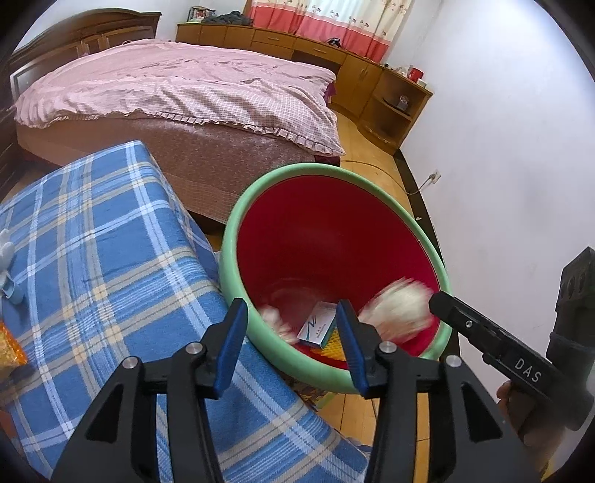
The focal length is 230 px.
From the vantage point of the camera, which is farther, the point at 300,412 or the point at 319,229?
the point at 319,229

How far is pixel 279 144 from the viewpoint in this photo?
0.553 metres

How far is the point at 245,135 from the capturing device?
54.1 centimetres

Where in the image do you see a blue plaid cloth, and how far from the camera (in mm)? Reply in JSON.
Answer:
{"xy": [104, 260], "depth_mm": 146}

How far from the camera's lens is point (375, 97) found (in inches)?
73.88

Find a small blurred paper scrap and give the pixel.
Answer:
(275,320)

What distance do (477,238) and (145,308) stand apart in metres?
1.215

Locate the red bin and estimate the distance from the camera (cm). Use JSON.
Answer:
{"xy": [335, 238], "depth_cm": 33.4}

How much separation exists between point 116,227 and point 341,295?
0.358 m

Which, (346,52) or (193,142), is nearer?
(193,142)

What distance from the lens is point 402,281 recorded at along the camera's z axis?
28.5 centimetres

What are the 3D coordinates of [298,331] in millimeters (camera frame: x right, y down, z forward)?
(6, 149, 377)

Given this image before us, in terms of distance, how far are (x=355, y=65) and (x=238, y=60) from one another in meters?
1.625

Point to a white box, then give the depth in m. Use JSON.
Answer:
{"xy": [316, 327], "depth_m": 0.375}

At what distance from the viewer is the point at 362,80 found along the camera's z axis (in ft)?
6.553

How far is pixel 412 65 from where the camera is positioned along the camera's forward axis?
1.722 metres

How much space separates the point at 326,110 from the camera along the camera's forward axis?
1.987ft

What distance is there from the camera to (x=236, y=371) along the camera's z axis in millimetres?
133

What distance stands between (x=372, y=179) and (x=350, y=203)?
142.8 centimetres

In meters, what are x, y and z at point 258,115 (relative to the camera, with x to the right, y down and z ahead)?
(-0.095, -0.344, 0.526)

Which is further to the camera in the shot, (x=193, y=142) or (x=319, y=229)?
(x=193, y=142)
